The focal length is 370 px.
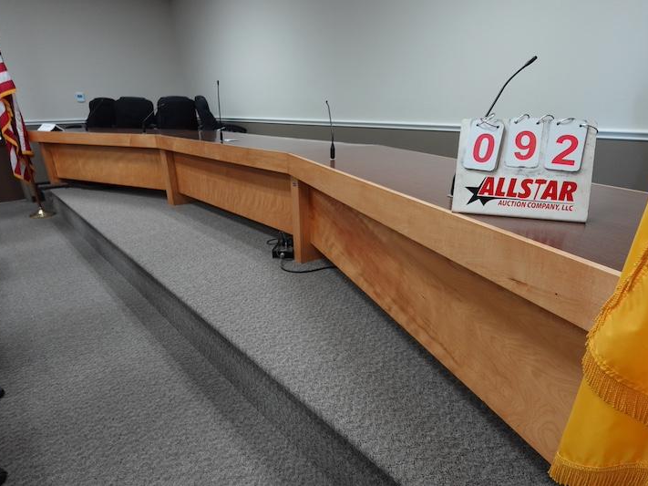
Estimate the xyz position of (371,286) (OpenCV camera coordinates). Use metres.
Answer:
(0.17, 0.16, 1.31)

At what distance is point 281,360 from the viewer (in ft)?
3.79

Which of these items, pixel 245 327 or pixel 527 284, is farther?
pixel 245 327

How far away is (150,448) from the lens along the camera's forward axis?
1.17 metres

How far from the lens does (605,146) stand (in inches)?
80.3

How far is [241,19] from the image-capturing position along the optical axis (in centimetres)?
450

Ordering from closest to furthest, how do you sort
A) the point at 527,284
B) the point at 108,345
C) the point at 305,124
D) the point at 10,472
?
1. the point at 527,284
2. the point at 10,472
3. the point at 108,345
4. the point at 305,124

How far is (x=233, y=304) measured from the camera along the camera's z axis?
4.93 ft

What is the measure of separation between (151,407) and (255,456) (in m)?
0.46

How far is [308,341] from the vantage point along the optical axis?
1.25m

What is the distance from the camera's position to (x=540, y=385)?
0.71 metres

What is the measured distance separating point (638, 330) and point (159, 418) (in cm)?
136

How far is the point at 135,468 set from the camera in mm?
1112

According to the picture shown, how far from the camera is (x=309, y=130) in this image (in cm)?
400

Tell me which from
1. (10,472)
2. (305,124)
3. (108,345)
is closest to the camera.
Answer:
(10,472)

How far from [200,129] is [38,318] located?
3134mm

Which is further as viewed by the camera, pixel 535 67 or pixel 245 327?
pixel 535 67

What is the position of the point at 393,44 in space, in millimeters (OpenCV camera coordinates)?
(563, -1608, 2979)

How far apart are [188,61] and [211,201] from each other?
13.5 feet

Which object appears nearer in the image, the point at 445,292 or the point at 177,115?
the point at 445,292

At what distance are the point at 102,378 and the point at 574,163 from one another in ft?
5.58

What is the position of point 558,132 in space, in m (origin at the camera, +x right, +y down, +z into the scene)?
(0.43, -0.20, 0.66)

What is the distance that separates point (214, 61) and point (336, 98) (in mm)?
2505
